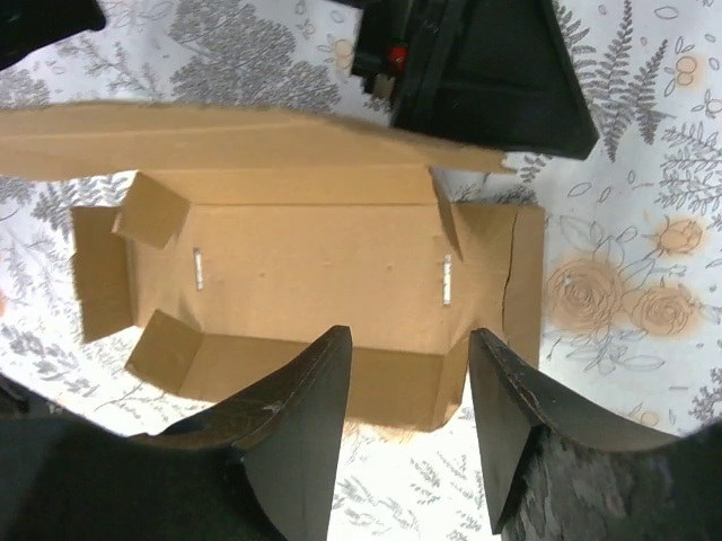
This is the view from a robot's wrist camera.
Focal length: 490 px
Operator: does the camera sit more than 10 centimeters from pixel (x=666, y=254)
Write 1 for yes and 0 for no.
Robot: 1
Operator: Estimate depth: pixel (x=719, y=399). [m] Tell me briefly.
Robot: In this image, the depth of pixel (x=719, y=399) is roughly 0.237 meters.
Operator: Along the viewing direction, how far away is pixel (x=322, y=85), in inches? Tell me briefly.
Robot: The camera sees pixel (x=322, y=85) at a depth of 11.6 inches.
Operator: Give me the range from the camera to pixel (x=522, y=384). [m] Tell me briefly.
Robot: Relative to the camera, pixel (x=522, y=384) sits at a depth of 0.092 meters.
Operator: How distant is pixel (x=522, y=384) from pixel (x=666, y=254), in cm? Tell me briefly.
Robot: Straight-line distance, pixel (x=666, y=254) to pixel (x=522, y=384): 19.5 centimeters.
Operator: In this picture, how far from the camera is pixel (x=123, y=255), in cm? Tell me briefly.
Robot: The estimated depth of pixel (x=123, y=255) from the camera is 36.2 centimeters.
